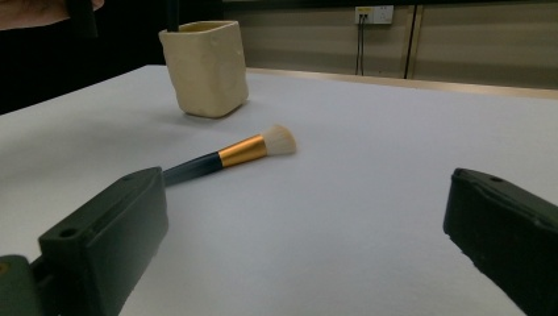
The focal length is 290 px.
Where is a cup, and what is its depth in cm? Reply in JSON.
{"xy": [202, 49], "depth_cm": 32.4}
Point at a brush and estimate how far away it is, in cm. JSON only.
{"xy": [271, 142], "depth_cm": 28.2}
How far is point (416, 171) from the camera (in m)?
0.249
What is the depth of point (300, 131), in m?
0.331
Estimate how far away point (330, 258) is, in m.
0.182
